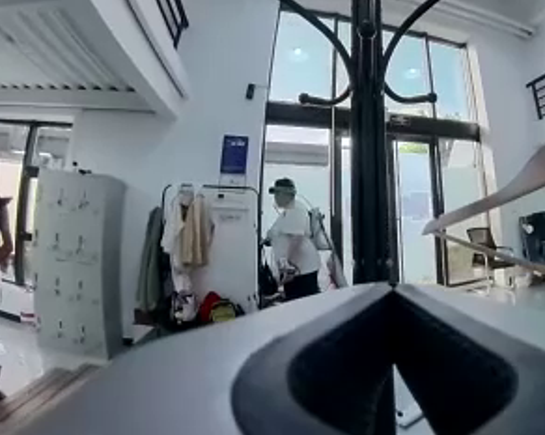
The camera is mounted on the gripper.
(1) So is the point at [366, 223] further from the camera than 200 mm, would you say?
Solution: yep
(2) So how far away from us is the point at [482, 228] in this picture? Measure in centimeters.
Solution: about 350.8 cm
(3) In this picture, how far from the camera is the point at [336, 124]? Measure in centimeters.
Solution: about 358.3 cm
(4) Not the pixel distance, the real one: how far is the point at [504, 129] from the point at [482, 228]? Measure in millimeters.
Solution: about 1660 mm
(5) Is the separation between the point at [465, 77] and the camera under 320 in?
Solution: yep
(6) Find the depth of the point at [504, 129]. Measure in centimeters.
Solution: about 317.4 cm
